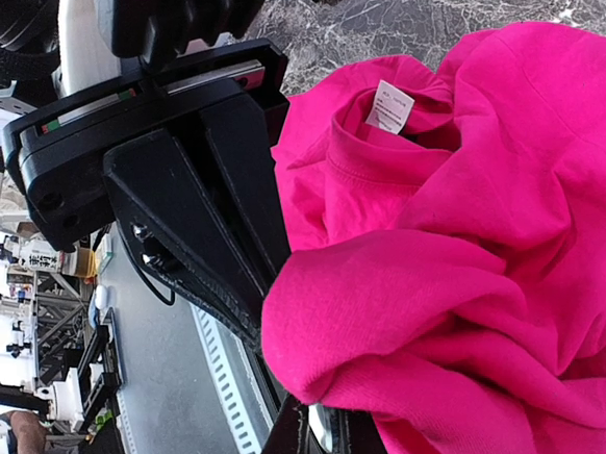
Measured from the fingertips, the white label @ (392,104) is 17.0 centimetres away.
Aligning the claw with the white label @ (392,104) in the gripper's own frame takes 4.1 centimetres to the right and 5.8 centimetres up.
